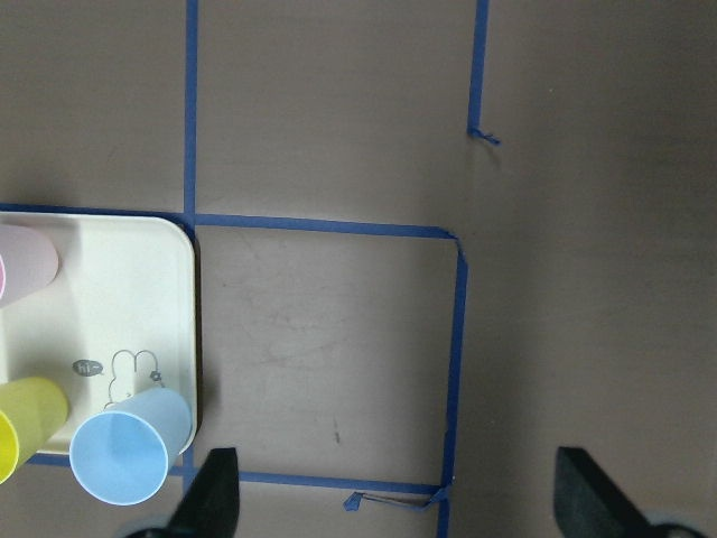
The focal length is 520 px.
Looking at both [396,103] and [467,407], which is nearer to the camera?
[396,103]

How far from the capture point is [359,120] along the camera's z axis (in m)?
0.439

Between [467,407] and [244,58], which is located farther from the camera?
[467,407]

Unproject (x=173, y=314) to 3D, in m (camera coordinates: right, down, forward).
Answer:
(-0.169, 0.039, 0.466)

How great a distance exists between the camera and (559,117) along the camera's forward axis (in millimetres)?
433

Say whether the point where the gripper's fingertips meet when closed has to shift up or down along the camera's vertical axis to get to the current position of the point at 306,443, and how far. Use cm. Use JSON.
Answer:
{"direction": "down", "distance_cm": 10.1}

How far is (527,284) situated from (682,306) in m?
0.136

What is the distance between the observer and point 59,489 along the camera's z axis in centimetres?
49.8

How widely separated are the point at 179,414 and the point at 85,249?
0.552ft

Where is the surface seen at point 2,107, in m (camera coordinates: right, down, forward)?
(-0.311, -0.143, 0.449)

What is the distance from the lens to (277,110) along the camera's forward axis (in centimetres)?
44.1

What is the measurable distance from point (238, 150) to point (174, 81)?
7.8 cm

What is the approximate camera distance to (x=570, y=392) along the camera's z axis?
1.521ft

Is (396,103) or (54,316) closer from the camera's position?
(396,103)

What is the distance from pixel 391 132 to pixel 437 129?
3.9 centimetres

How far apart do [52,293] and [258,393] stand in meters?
0.206

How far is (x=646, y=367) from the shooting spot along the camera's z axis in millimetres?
458

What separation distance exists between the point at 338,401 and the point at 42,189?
32.4cm

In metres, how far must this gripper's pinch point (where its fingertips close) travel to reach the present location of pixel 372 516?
0.369

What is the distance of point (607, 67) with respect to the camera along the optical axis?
1.399ft

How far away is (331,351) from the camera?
1.533ft

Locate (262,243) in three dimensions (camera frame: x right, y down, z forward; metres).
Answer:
(-0.087, -0.024, 0.457)

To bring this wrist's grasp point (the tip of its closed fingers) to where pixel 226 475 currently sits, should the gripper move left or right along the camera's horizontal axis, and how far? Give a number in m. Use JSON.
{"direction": "left", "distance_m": 0.047}

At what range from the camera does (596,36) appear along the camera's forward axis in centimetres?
42.4

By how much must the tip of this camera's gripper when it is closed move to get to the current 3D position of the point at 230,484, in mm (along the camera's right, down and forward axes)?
(-47, -2, -24)
